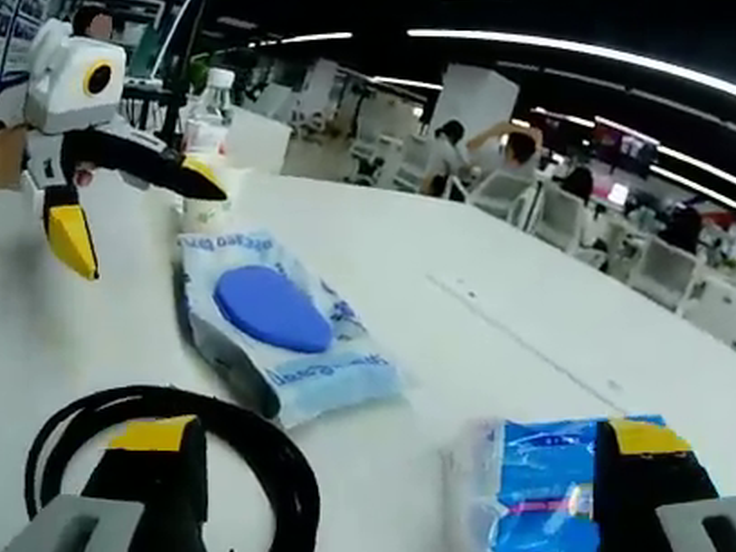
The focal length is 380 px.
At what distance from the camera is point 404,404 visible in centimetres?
24.1

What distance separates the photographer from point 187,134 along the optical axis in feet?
1.278

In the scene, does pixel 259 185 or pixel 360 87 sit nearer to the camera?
pixel 259 185

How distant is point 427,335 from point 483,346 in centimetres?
5.6

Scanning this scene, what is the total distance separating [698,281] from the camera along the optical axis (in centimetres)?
188.4

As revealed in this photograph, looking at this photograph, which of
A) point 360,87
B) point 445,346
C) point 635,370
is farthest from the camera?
point 360,87

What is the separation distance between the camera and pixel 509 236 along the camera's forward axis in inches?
33.48

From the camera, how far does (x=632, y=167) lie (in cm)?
273.6

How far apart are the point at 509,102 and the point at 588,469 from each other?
520.2cm

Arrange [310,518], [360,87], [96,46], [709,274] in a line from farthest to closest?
[360,87]
[709,274]
[96,46]
[310,518]

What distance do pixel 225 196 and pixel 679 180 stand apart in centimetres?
542.5

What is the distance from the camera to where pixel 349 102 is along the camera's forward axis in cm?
483.1

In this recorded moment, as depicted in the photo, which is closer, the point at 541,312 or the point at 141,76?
the point at 541,312

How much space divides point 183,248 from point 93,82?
15.9 cm

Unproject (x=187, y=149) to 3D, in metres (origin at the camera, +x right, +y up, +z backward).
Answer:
(-0.213, 0.144, -0.393)

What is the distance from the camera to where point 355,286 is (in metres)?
0.386

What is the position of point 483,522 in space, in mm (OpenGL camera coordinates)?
(44, -99, -125)

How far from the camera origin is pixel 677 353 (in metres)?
0.439

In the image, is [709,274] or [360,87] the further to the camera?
[360,87]

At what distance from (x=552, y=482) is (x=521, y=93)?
5.486m

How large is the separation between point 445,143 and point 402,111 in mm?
1828

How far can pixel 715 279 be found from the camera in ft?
6.169

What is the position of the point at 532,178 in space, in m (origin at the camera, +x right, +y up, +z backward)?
(1.202, 0.709, -2.556)
